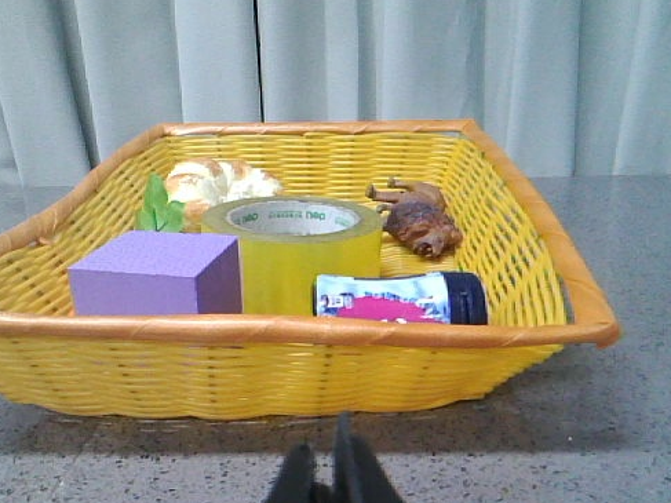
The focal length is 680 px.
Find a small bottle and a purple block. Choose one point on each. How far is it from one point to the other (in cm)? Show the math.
Small bottle: pixel (400, 298), depth ~ 30.7 cm
Purple block: pixel (157, 274), depth ~ 29.2 cm
Offset across the image ~ 10.7 cm
Depth offset = 30.7 - 29.2 = 1.5 cm
Distance = sqrt(offset across the image**2 + depth offset**2) = sqrt(10.7**2 + 1.5**2) = 10.8 cm
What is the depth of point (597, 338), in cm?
24.9
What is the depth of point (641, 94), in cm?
70.5
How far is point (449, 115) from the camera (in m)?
0.734
